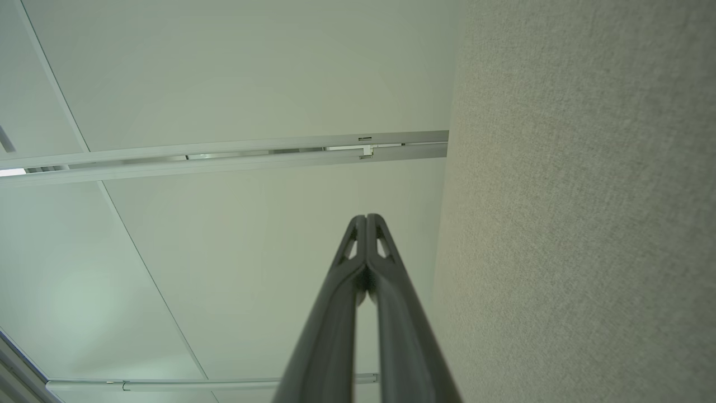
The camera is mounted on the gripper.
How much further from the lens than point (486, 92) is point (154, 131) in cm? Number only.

36.4

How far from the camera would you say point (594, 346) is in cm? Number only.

14.2

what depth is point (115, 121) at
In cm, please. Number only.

58.8

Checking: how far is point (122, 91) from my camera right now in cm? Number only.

56.2

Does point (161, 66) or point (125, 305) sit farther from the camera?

point (125, 305)

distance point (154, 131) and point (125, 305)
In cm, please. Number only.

59.4

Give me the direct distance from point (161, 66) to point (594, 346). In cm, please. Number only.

76.5

